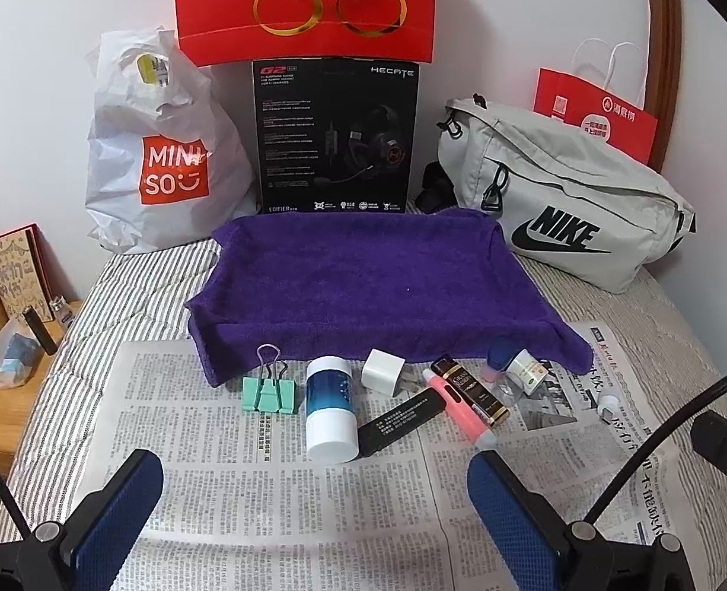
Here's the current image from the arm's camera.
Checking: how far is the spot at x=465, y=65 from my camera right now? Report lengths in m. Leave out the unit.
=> 0.493
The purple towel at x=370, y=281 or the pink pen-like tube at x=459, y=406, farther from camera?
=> purple towel
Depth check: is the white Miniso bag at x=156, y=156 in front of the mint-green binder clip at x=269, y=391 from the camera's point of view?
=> No
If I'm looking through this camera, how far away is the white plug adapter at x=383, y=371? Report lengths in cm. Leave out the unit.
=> 27.8
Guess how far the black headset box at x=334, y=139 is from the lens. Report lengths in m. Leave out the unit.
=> 0.454
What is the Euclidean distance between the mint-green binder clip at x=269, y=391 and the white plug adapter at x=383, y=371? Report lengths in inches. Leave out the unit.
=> 3.5
